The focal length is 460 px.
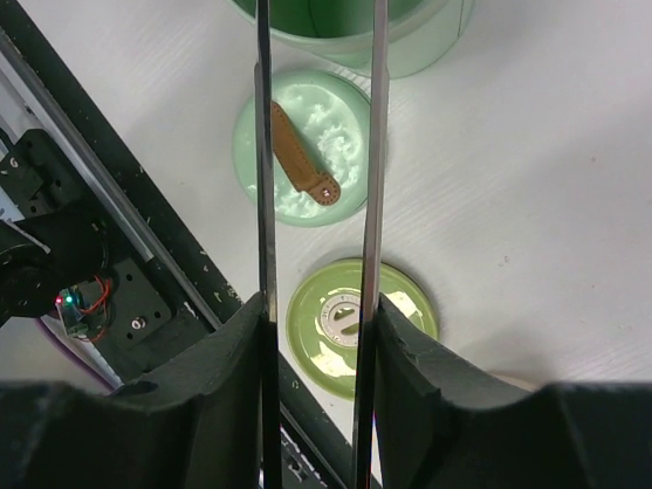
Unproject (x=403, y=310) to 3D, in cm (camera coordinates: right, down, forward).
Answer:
(5.5, 4.7, 32.8)

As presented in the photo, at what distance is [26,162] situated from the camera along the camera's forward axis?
0.383 metres

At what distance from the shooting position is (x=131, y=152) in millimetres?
369

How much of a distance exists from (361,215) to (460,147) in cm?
8.2

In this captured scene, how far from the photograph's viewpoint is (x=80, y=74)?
1.188 feet

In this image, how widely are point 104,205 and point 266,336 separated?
323 millimetres

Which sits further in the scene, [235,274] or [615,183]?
[235,274]

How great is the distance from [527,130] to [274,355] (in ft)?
0.779

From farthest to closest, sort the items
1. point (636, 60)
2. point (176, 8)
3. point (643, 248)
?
point (176, 8), point (643, 248), point (636, 60)

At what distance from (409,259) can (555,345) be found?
0.388 ft

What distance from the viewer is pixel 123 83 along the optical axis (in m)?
0.354

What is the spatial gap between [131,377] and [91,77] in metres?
0.265

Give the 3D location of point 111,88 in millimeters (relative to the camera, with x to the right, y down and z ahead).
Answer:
(-169, -123, 358)

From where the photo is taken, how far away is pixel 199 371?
82mm

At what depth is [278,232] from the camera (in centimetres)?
35.1

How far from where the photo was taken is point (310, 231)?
0.344m

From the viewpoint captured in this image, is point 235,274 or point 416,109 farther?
point 235,274

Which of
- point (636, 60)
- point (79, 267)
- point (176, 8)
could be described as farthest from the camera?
point (79, 267)

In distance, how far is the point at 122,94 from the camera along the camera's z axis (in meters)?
0.357

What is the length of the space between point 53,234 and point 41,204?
0.072 meters

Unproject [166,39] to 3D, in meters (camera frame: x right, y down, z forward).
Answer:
(-0.117, -0.151, 0.335)

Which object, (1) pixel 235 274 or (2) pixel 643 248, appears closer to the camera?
(2) pixel 643 248

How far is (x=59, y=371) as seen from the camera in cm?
45.1
